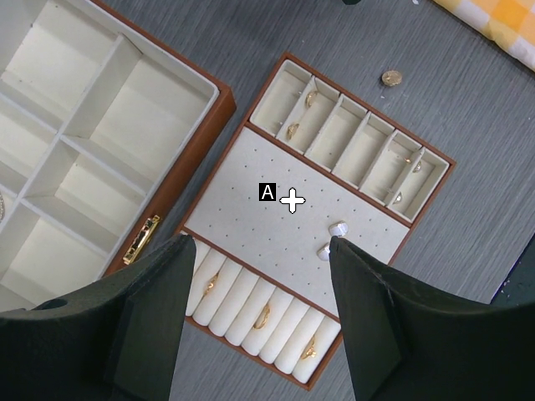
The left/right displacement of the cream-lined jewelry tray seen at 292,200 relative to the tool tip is 0.9 inches right.
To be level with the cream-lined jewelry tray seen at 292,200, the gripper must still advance 3.0 inches.
